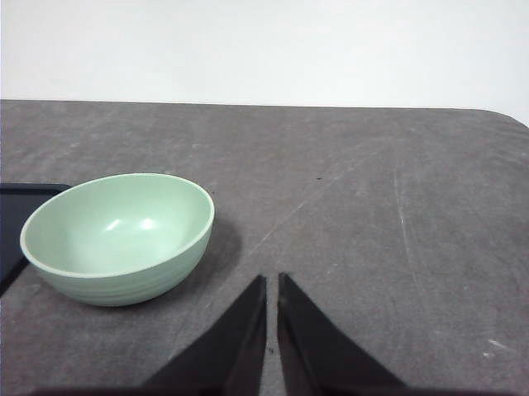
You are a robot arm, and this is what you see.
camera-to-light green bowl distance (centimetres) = 34.8
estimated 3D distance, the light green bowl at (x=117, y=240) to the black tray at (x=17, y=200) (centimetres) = 14.0
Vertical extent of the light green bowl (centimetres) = 5.6
